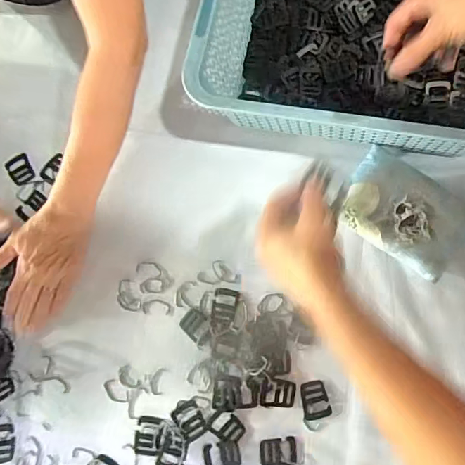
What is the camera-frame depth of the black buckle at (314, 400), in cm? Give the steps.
Opposite edges: (312, 380), (318, 420)
Actual span parallel to the image plane ≈ 4.8 cm
Apparent span = √((318 - 312)² + (420 - 380)²) = 40 px
Focal length ≈ 420 px
Depth = focal length × actual span / apparent span = 420 × 4.8 / 40 = 50.4 cm
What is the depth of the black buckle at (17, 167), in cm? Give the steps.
Opposite edges: (13, 156), (26, 184)
Actual span parallel to the image plane ≈ 4.3 cm
Apparent span = √((26 - 13)² + (184 - 156)²) = 31 px
Depth = focal length × actual span / apparent span = 420 × 4.3 / 31 = 58.3 cm
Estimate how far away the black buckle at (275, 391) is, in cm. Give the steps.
Opposite edges: (259, 393), (295, 393)
Actual span parallel to the image plane ≈ 4.3 cm
Apparent span = 295 - 259 = 36 px
Depth = focal length × actual span / apparent span = 420 × 4.3 / 36 = 50.2 cm
